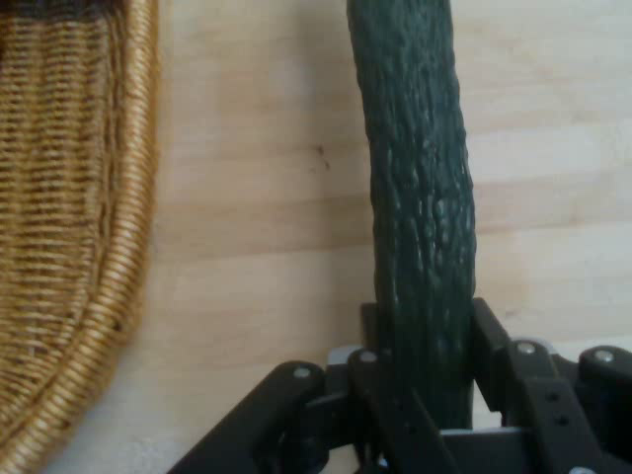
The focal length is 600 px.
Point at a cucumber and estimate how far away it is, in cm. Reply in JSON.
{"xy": [422, 199], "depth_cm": 16.5}
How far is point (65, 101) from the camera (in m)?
0.290
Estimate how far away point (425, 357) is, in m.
0.160
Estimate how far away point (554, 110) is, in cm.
27.3
